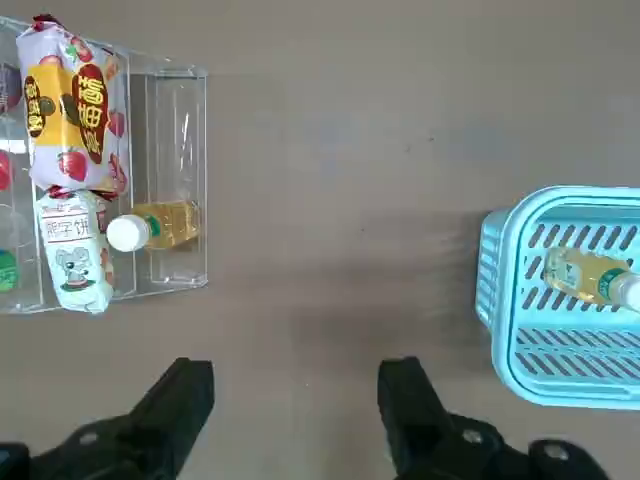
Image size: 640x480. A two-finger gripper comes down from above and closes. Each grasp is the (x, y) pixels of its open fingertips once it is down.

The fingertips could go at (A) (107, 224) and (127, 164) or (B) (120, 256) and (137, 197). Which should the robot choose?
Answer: B

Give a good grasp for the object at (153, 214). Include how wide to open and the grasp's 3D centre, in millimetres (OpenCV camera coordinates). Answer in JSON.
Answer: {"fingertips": [[131, 197], [154, 261]], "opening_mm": 78, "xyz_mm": [-212, -17, 452]}

